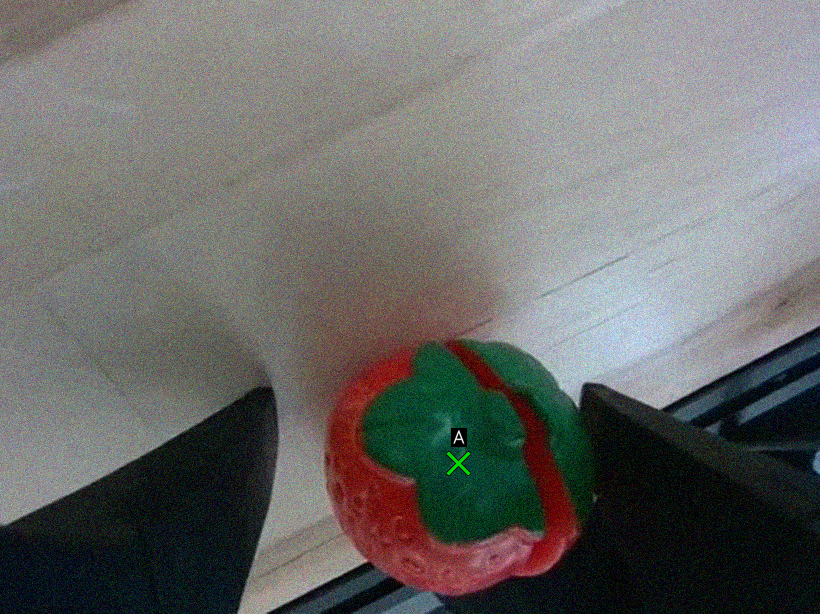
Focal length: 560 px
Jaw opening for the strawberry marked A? 4.3 cm
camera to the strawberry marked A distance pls 8.6 cm
